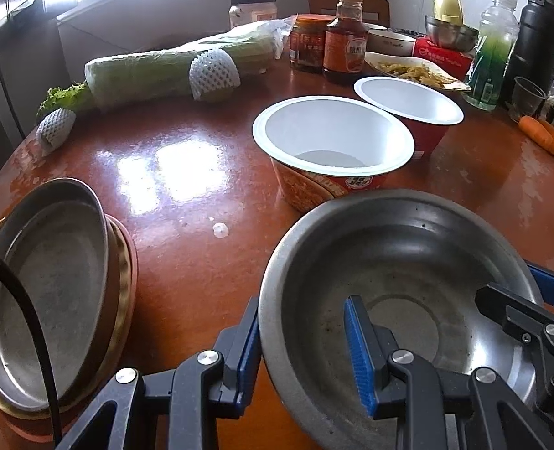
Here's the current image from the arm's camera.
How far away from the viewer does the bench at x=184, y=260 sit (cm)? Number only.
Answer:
17.5
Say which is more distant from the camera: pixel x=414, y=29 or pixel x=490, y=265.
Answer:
pixel x=414, y=29
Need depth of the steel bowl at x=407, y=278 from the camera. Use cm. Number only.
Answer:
14.9
